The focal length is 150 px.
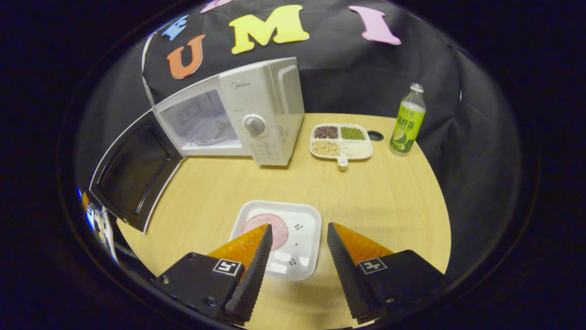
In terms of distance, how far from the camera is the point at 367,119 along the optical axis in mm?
472

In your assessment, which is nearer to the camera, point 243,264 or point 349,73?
point 243,264

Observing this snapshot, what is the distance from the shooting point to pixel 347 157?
0.32m

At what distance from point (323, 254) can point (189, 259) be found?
200 mm

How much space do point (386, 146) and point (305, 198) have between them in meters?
0.28

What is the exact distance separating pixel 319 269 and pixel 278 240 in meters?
0.09

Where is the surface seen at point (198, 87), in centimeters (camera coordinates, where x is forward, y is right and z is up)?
(22.3, -20.1, 18.7)

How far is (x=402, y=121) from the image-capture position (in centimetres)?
25.7

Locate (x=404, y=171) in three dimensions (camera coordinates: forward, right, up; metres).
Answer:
(0.279, 0.265, -0.016)

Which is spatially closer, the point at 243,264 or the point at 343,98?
the point at 243,264

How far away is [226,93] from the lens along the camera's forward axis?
0.678 ft

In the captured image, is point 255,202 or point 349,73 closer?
point 255,202

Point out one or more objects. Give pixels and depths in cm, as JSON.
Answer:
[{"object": "green bottle", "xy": [407, 120], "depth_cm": 24.2}, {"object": "white microwave", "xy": [264, 113], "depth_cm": 23.6}, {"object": "white square plate", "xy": [301, 257], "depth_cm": 19.2}, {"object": "pink round slice", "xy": [279, 231], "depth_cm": 23.3}]

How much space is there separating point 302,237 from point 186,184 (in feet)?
1.22

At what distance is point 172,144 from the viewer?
1.258ft

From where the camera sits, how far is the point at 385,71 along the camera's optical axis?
40.4 cm

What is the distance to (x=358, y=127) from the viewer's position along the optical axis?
41.5cm

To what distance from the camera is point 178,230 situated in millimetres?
244
